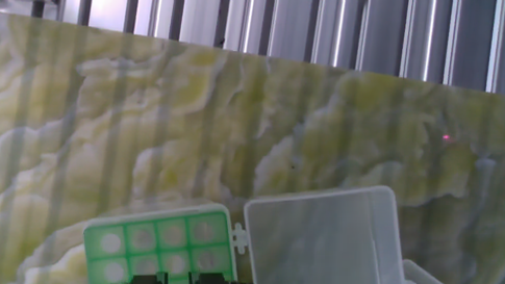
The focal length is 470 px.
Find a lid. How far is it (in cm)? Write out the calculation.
Position in the image: (323, 234)
Endpoints: (254, 278), (401, 262)
Size in pixels = sqrt((401 - 254)^2 + (278 - 262)^2) = 148 px
True size ≈ 12.5 cm
Distance from the camera = focal length * true size / size in pixels = 470 * 12.5 / 148 = 39.7 cm
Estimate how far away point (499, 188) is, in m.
0.411
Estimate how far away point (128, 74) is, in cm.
40.6
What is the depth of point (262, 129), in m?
0.407
